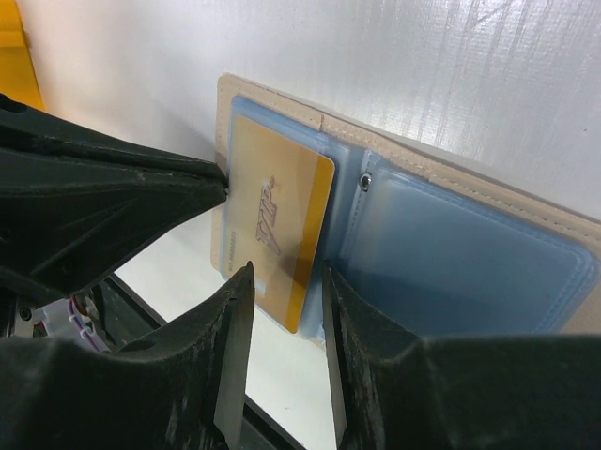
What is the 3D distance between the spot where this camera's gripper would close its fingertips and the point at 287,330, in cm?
3.9

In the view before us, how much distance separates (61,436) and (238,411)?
0.09 m

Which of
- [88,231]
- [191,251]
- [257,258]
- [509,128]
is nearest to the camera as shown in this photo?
[509,128]

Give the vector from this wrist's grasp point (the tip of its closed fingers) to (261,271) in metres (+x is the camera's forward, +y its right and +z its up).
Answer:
(0.024, -0.013, -0.001)

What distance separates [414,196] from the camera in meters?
0.12

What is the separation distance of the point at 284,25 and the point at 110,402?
0.409ft

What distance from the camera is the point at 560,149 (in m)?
0.09

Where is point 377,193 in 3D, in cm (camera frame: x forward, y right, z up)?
(12.4, 2.5, 1.1)

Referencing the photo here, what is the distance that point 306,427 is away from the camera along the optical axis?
217 millimetres

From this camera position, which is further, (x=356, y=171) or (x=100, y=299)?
(x=100, y=299)

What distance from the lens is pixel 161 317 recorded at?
0.32 meters

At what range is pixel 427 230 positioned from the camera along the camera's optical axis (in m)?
0.12

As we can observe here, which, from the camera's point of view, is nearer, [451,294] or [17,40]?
[451,294]

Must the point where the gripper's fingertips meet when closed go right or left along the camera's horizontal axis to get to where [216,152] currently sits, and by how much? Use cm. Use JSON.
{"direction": "left", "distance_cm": 3.5}

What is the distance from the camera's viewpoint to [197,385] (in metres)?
0.07

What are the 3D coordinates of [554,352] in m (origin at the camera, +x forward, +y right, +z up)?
(0.033, 0.023, -0.011)

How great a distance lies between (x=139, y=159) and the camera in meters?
0.14

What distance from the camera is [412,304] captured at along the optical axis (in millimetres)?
126

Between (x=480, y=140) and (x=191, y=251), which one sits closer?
(x=480, y=140)

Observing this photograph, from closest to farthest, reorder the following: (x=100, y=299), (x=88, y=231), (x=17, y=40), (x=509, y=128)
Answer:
(x=509, y=128) → (x=88, y=231) → (x=17, y=40) → (x=100, y=299)

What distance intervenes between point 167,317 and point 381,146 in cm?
25.0

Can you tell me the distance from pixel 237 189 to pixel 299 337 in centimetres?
7.5

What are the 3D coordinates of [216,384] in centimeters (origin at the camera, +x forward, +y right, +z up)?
(8.4, -2.0, -3.6)

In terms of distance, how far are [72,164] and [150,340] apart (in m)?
0.08

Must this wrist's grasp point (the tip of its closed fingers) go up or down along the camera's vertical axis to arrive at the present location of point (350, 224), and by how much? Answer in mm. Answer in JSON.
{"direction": "up", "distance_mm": 21}

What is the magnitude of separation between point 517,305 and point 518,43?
0.07 meters

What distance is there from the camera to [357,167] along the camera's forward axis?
12.6 centimetres
